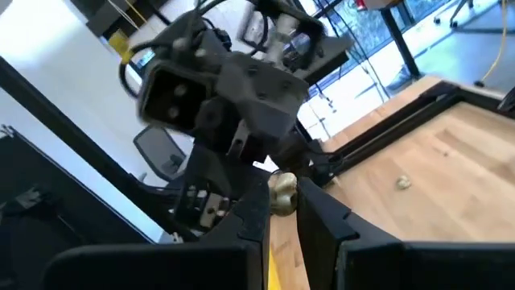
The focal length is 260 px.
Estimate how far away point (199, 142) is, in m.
0.206
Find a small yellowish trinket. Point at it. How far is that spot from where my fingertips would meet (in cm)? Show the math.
Where the fingertips would meet: at (287, 189), depth ≈ 10.9 cm
Small yellowish trinket: at (282, 188), depth ≈ 10.2 cm
Ahead = object depth − fingertip depth = 10.2 − 10.9 = -0.7 cm
Right of the fingertips ≈ -0.2 cm
Down from the fingertips ≈ -0.2 cm
Total distance = √(ahead² + right² + down²) = √((-0.7)² + (-0.2)² + (-0.2)²) = 0.8 cm
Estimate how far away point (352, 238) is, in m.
0.060
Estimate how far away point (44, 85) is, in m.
2.950
